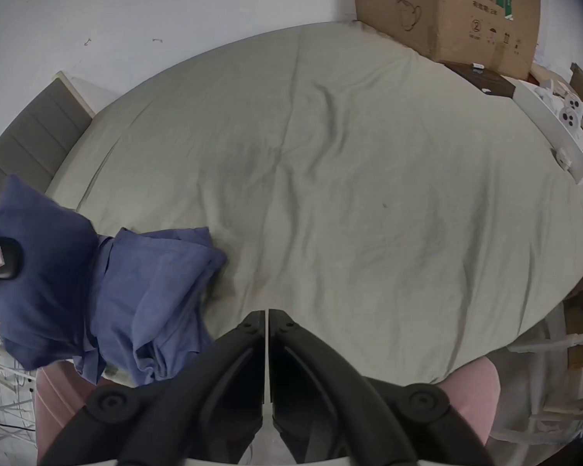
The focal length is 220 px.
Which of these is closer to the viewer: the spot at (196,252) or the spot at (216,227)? the spot at (196,252)
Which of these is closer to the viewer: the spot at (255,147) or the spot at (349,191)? the spot at (349,191)
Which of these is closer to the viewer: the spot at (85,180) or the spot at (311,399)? the spot at (311,399)
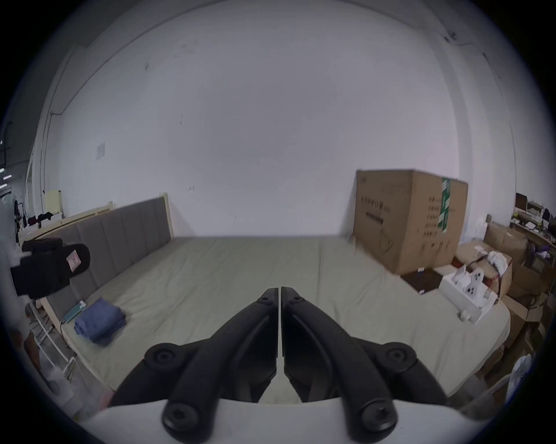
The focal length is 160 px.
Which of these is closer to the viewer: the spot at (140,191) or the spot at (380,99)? the spot at (380,99)
